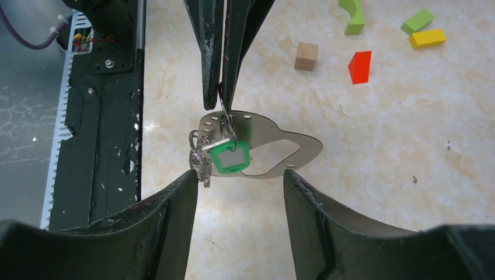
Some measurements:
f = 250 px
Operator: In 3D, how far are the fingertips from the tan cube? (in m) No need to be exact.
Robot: 0.30
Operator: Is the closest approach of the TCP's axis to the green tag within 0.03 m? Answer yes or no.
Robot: yes
